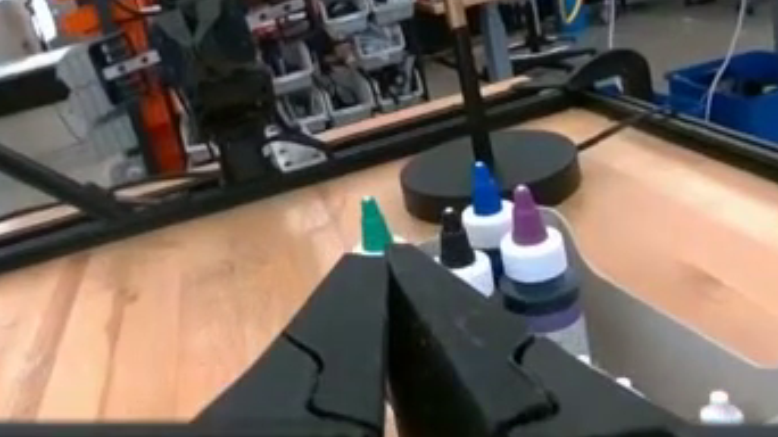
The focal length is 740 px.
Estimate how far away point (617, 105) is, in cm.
70.9
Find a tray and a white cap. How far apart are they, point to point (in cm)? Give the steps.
Tray: pixel (649, 349), depth ~ 32.9 cm
White cap: pixel (538, 262), depth ~ 32.3 cm
Gap across the image ~ 6.6 cm
Depth gap = 32.9 - 32.3 = 0.6 cm
Distance = sqrt(gap across the image**2 + depth gap**2) = sqrt(6.6**2 + 0.6**2) = 6.6 cm
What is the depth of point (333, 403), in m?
0.06
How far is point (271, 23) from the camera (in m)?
2.17
